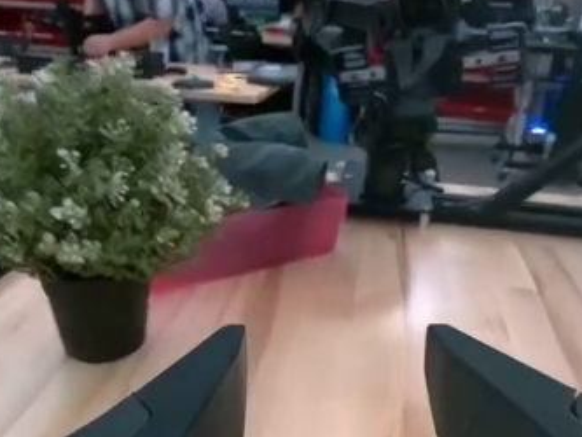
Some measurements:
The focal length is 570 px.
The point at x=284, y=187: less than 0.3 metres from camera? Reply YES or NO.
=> NO
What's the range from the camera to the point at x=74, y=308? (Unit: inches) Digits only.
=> 15.8
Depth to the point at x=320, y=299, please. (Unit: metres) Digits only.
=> 0.535
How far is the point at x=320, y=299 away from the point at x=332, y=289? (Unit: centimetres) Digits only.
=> 2.5
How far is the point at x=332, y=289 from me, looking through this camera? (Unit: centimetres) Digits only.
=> 55.6
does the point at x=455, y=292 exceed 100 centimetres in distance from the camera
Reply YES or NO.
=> NO
